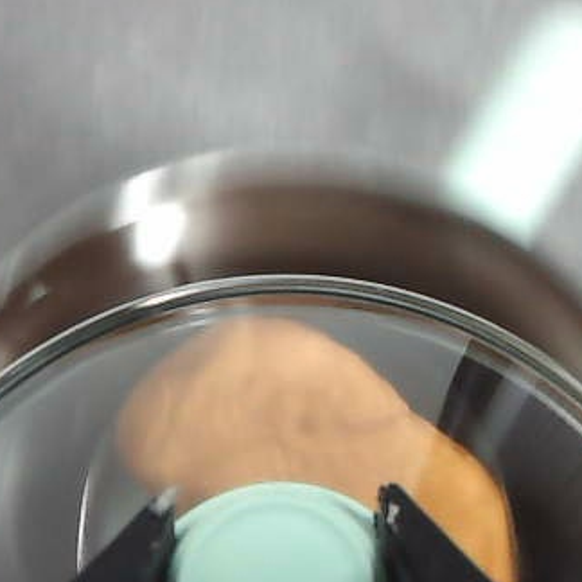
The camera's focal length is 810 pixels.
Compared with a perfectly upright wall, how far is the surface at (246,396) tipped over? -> 78 deg
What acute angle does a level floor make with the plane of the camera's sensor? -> 23 deg
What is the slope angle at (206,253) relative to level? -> 22 deg
